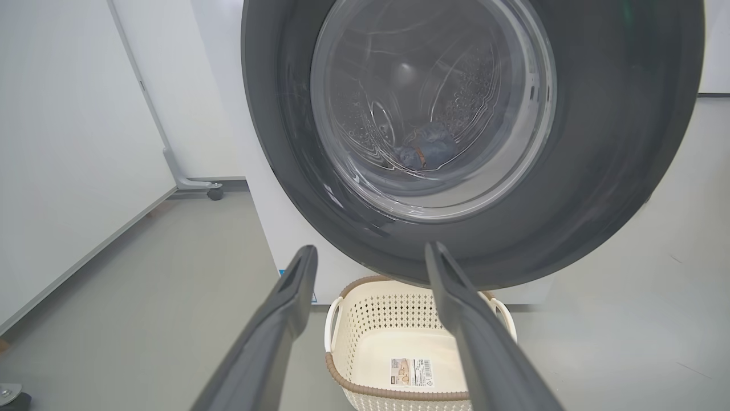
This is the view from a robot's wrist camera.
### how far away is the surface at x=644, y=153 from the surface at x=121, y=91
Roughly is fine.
Around 1.23 metres, point to point.

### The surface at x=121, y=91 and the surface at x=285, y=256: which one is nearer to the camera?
The surface at x=285, y=256 is closest.

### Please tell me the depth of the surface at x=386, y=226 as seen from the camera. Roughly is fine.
The surface at x=386, y=226 sits about 0.44 metres away.

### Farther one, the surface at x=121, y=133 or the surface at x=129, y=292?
The more distant is the surface at x=121, y=133.

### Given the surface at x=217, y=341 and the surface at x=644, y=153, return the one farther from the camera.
the surface at x=217, y=341

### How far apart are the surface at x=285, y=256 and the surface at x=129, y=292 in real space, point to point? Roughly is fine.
My estimate is 0.51 metres.

